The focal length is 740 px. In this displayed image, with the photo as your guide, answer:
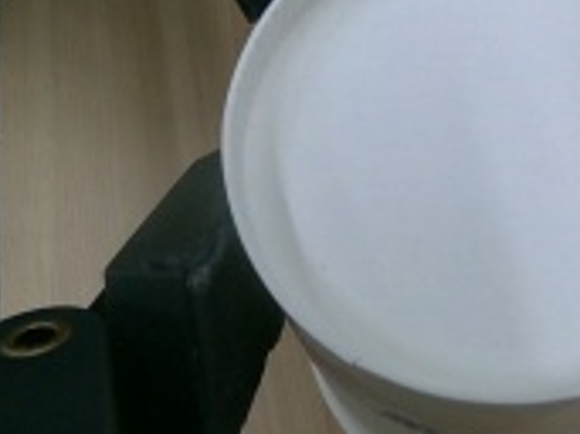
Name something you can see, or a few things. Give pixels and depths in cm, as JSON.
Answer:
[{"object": "paper cup", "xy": [503, 188], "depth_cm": 7.3}]

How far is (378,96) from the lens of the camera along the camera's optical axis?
80mm

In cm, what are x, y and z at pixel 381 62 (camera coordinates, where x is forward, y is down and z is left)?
(8.1, -1.7, -1.0)

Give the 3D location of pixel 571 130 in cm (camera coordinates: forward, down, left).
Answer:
(7.4, -0.9, -3.0)

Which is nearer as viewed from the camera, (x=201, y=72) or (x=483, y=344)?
(x=483, y=344)

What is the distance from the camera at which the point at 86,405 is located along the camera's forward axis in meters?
0.066

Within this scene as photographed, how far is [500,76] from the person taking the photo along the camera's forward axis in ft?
0.254

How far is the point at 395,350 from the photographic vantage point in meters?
0.070

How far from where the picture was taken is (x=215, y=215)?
3.21 inches

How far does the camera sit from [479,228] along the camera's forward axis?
2.86 inches

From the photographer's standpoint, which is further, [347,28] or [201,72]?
[201,72]

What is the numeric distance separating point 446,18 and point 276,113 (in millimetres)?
22

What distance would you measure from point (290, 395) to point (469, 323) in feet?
0.685

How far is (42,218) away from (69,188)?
1.6cm

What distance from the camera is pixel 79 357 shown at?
7.1 cm

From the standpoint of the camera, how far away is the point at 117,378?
74 mm
